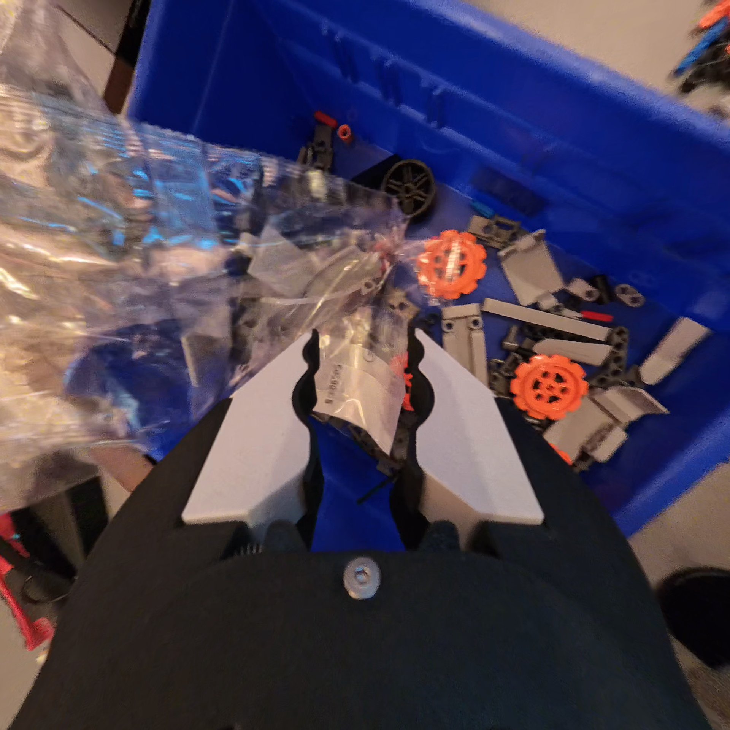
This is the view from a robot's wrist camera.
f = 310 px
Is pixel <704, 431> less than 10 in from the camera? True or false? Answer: true
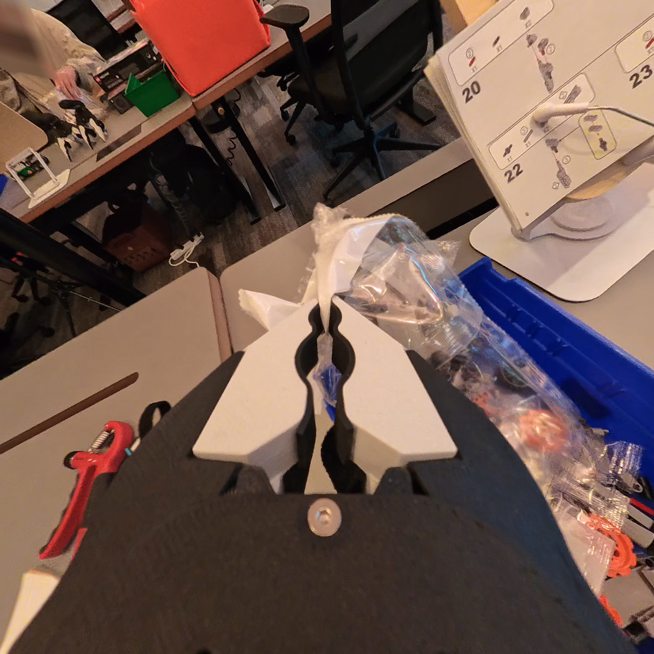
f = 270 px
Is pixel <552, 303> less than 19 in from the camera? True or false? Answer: true
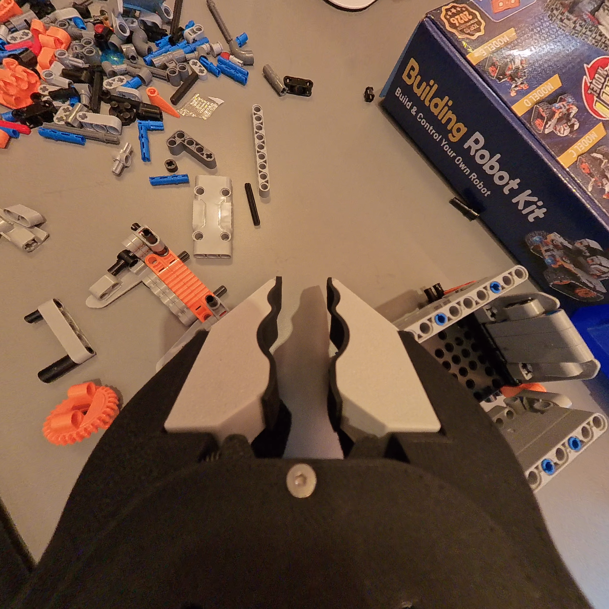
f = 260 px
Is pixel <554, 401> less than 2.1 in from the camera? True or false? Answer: false
